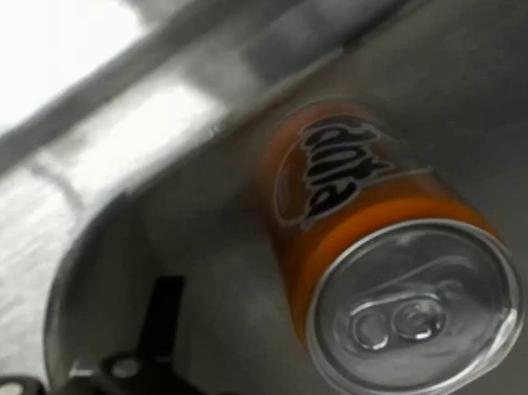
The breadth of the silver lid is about 0.05 m.
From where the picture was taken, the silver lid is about 0.16 m away.
